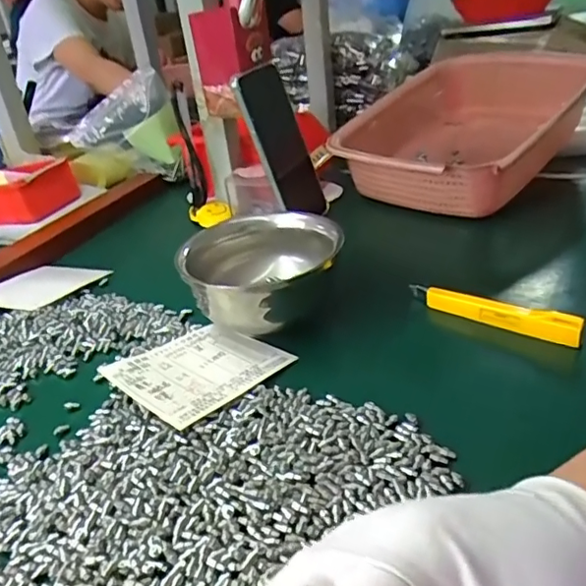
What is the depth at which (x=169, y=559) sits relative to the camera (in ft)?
0.90

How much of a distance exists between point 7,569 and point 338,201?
0.50m

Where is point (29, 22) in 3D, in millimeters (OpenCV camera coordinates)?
(-614, -630, 1308)

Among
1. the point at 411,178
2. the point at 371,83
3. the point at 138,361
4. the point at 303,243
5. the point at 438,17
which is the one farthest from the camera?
the point at 438,17

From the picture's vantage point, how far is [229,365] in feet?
1.32

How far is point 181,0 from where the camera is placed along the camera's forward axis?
1.806 feet

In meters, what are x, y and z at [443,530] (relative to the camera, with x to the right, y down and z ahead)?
(0.042, 0.067, 0.158)

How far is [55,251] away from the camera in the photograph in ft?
2.62

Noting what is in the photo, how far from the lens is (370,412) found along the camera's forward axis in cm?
34.6

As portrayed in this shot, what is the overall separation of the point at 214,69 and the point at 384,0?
1.31 meters

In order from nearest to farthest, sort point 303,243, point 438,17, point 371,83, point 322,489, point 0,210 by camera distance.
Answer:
point 322,489 < point 303,243 < point 0,210 < point 371,83 < point 438,17

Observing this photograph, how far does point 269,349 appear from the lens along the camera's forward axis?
42.1 centimetres

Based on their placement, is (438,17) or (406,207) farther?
(438,17)

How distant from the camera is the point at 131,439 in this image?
34.7 cm

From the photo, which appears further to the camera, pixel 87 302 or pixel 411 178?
pixel 411 178

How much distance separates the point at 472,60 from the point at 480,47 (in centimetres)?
48.3

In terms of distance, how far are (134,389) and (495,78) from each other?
60.2 cm

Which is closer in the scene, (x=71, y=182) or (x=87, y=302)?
(x=87, y=302)

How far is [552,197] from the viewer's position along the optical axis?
0.62 metres

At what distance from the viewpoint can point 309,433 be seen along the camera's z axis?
0.33 metres

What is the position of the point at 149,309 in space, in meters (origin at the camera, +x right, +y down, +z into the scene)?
(-0.124, 0.014, 0.488)

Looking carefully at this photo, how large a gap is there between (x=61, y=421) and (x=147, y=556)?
14.3 centimetres

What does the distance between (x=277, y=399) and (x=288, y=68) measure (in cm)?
64.3
